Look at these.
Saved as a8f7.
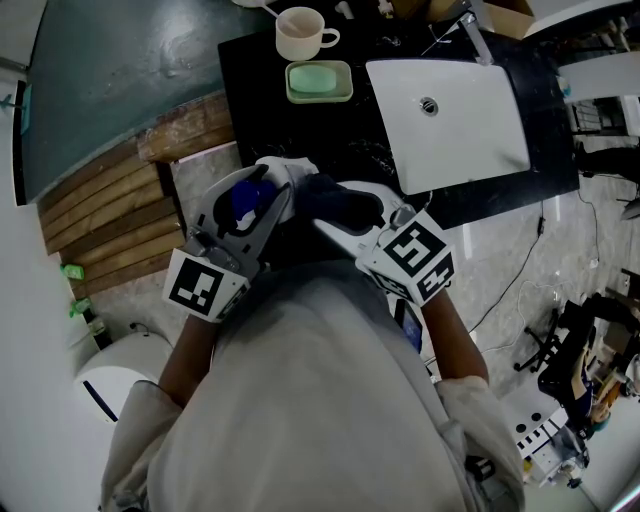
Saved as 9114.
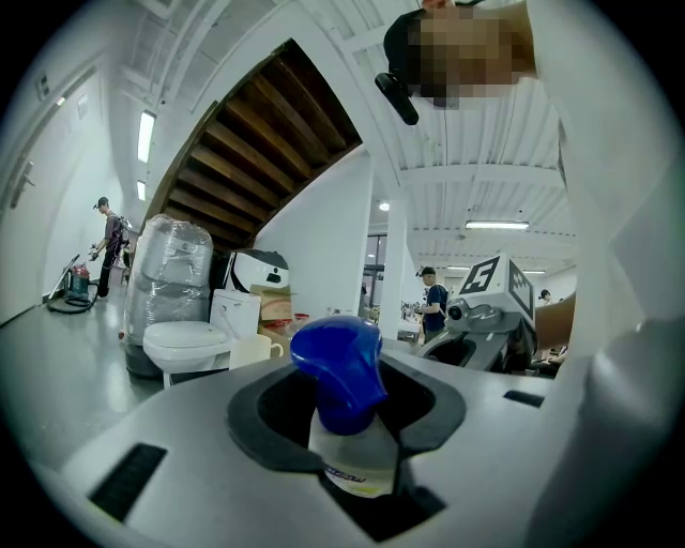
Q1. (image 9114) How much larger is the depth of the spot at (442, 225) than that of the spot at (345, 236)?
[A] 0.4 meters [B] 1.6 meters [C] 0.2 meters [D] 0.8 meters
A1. B

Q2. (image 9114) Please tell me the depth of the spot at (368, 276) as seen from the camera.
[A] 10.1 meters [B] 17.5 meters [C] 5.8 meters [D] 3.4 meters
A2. C

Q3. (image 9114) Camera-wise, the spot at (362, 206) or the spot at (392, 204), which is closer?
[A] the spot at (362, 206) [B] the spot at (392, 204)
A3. A

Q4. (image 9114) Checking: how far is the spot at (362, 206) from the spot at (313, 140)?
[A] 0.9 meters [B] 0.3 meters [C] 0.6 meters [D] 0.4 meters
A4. A

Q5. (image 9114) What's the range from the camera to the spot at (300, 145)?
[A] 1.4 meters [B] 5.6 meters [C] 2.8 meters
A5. A

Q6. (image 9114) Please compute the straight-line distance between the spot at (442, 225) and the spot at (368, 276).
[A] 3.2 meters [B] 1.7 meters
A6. A

